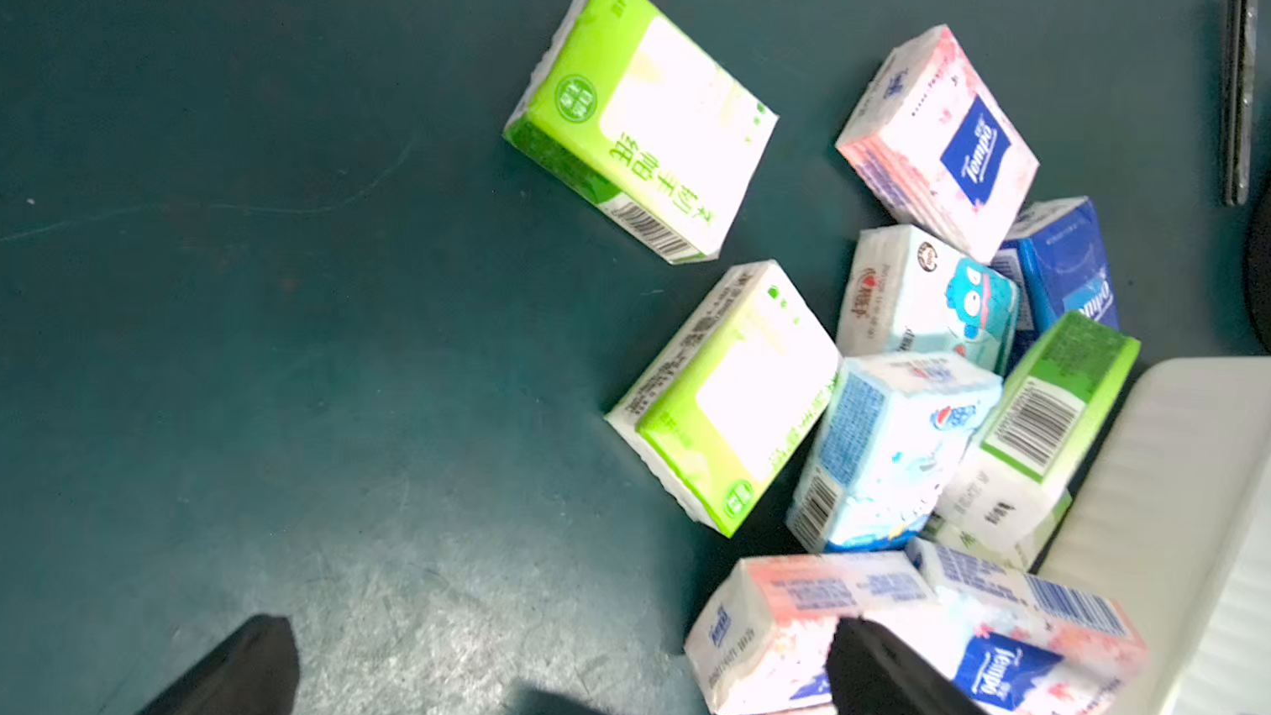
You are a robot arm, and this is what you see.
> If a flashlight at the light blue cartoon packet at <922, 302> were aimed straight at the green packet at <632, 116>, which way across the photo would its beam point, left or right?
left
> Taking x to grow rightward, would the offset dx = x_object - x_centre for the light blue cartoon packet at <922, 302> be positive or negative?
positive
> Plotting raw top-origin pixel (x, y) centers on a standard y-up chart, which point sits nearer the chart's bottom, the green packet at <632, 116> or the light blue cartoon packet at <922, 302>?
the green packet
